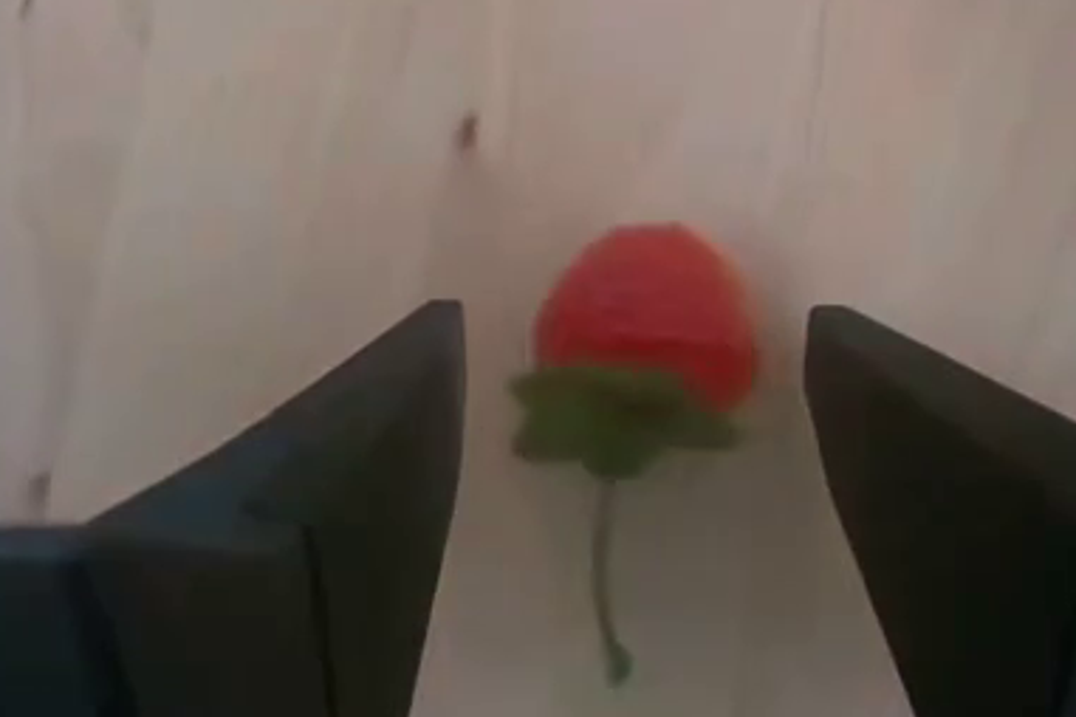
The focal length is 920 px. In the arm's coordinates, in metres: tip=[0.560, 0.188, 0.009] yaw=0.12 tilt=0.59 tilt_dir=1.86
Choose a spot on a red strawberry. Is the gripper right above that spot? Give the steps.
Red strawberry: pixel (639, 379)
Where the gripper would land: (640, 380)
Gap right in the picture ≈ 0.000 m
Gap up in the picture ≈ 0.000 m
Picture right, in the arm's axes = (cos(yaw), sin(yaw)) = (cos(0.12), sin(0.12)) = (0.993, 0.120)
Picture up, in the arm's axes = (-sin(yaw), cos(yaw)) = (-0.120, 0.993)
Move = gap right × picture right + gap up × picture up = 0.000 × (0.993, 0.120) + 0.000 × (-0.120, 0.993) = (0.000, 0.000) m
Goal = tip + move = (0.560, 0.188) + (0.000, 0.000) = (0.560, 0.188) m
Distance to move = √(0.000² + 0.000²) = 0.000 m
Lined up (within 0.02 m)? 0.000 < 0.02, so yes
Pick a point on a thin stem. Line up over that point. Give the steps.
Thin stem: pixel (619, 661)
Where the gripper would land: (640, 380)
Gap right in the picture ≈ -0.003 m
Gap up in the picture ≈ -0.034 m
Picture right, in the arm's axes = (cos(yaw), sin(yaw)) = (cos(0.12), sin(0.12)) = (0.993, 0.120)
Picture up, in the arm's axes = (-sin(yaw), cos(yaw)) = (-0.120, 0.993)
Move = gap right × picture right + gap up × picture up = -0.003 × (0.993, 0.120) + (-0.034) × (-0.120, 0.993) = (0.001, -0.034) m
Goal = tip + move = (0.560, 0.188) + (0.001, -0.034) = (0.561, 0.154) m
Distance to move = √(0.001² + (-0.034)²) = 0.034 m
Lined up before moving (within 0.02 m)? 0.034 ≥ 0.02, so no
